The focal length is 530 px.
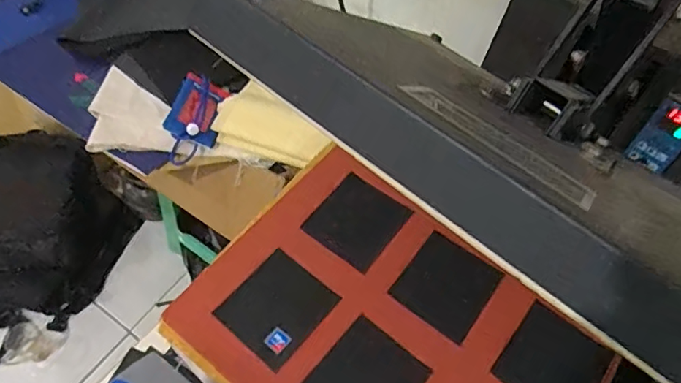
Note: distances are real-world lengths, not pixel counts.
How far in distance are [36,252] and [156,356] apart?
83.6 cm

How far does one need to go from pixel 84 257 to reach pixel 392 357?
3.486ft

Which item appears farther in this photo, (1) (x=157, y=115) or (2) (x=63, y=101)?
(2) (x=63, y=101)

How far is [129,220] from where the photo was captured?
138.5cm

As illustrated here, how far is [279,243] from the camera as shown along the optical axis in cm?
57.6

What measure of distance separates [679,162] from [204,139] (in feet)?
1.974

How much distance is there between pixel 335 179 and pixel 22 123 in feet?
4.591

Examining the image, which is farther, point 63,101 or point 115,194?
point 115,194

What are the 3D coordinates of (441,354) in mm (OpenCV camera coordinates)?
(100, 161, 524)

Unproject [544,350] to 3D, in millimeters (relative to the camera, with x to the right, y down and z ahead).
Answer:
(202, 157, 527)

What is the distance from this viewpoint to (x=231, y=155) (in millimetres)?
785

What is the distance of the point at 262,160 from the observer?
2.591 feet

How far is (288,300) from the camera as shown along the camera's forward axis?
0.545m

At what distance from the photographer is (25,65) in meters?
0.968

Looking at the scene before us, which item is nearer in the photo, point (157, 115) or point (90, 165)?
point (157, 115)

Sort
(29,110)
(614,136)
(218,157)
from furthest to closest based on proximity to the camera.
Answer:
(29,110) → (218,157) → (614,136)

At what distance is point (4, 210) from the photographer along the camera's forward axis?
1.309m

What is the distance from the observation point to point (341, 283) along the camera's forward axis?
559mm

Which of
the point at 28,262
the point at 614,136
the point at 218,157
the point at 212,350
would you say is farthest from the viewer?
the point at 28,262

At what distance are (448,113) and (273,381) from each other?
1.065ft

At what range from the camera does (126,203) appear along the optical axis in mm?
1380

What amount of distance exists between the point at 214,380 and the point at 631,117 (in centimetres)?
50.0

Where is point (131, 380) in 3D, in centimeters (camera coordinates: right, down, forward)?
(-24.5, 22.2, 62.6)
